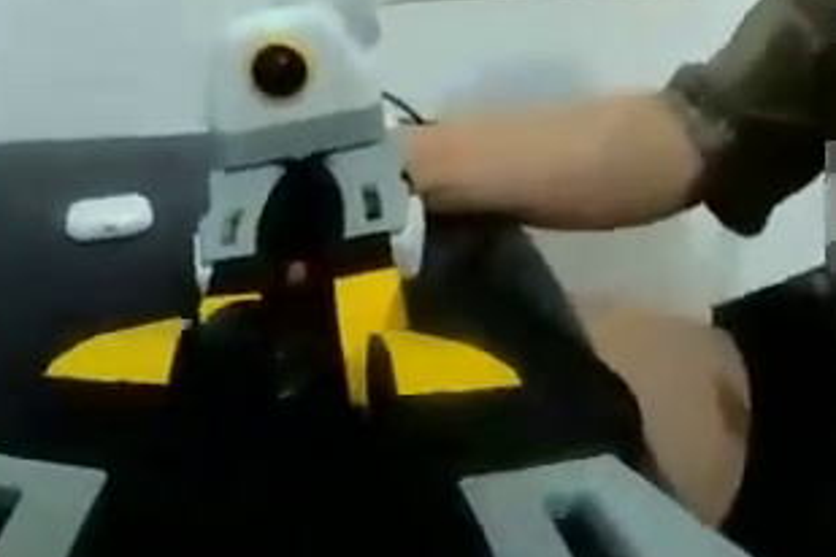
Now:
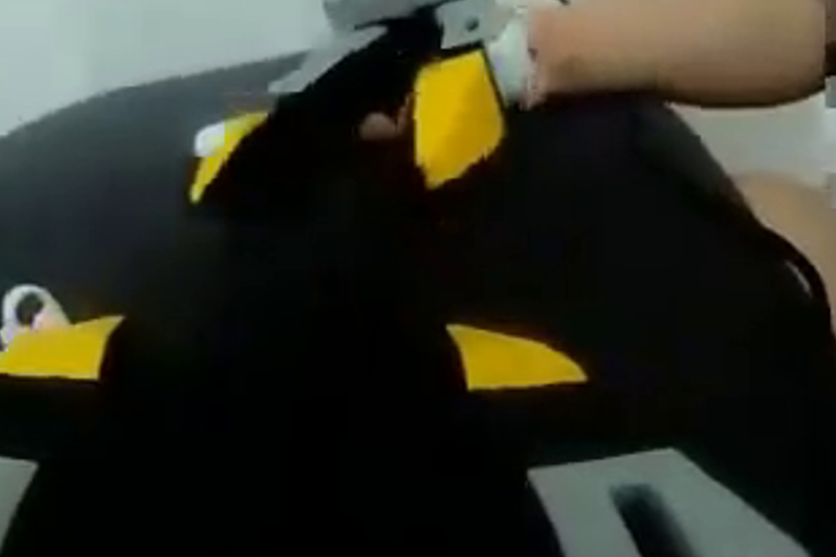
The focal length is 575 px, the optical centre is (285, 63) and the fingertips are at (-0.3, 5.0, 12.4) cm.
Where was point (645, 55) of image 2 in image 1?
[512, 180]
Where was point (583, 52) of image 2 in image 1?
[453, 176]
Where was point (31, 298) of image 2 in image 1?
out of view
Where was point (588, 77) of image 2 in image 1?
[448, 196]
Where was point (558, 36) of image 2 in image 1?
[432, 159]
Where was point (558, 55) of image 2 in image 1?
[431, 179]
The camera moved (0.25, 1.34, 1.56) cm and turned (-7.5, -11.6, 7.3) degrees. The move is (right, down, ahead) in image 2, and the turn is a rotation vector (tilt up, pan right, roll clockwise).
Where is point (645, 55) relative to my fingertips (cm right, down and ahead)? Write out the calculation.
Same point in image 1: (512, 180)
Lens distortion: too large to triangulate
Estimated depth: about 26.8 cm
Right of the camera: about 19.6 cm
Down from the camera: about -0.4 cm
Offset = (right, down, depth) - fingertips = (19.6, -0.4, 26.8) - (-0.3, 5.0, 12.4) = (19.9, -5.4, 14.4) cm
Would closing now pinch that exact spot? no
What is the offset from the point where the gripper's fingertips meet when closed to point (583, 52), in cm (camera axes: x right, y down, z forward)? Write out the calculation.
Same point in image 1: (453, 176)
Lens distortion: too large to triangulate
Estimated depth: about 28.3 cm
Right of the camera: about 16.2 cm
Down from the camera: about -0.6 cm
Offset = (right, down, depth) - fingertips = (16.2, -0.6, 28.3) - (-0.3, 5.0, 12.4) = (16.5, -5.6, 15.9) cm
Would closing now pinch that exact spot? no
